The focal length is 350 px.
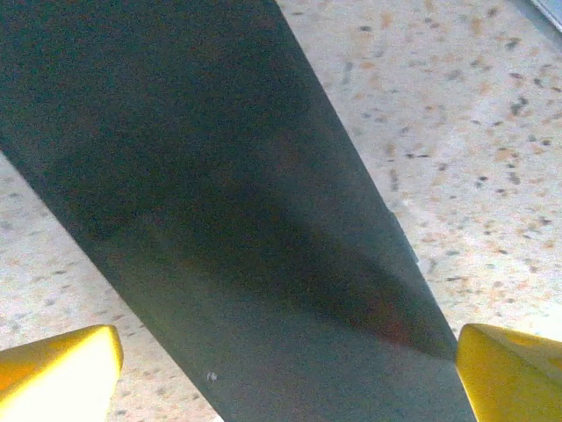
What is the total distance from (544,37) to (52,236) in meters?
0.16

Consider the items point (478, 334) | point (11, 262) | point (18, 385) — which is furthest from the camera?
point (11, 262)

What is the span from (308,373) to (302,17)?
0.11 m

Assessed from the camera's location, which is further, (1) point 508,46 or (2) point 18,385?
(1) point 508,46

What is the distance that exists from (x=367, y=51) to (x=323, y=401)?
0.11m

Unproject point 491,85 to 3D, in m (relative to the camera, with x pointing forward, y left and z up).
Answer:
(0.101, -0.062, 0.038)

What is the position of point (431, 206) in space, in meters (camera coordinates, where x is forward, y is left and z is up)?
(0.110, -0.048, 0.003)

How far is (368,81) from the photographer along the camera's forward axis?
3.91 inches

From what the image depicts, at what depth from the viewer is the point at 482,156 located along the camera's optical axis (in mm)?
106

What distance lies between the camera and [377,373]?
0.11 meters

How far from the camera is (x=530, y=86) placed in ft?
0.33

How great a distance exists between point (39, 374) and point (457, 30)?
13.2 cm

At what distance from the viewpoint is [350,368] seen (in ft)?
0.36

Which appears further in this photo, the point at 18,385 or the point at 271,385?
the point at 271,385

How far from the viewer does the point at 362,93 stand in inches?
3.94

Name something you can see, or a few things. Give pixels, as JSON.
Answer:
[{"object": "wide dark band", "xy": [219, 176]}]

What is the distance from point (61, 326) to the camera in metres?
0.11

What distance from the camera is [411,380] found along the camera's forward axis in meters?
0.11
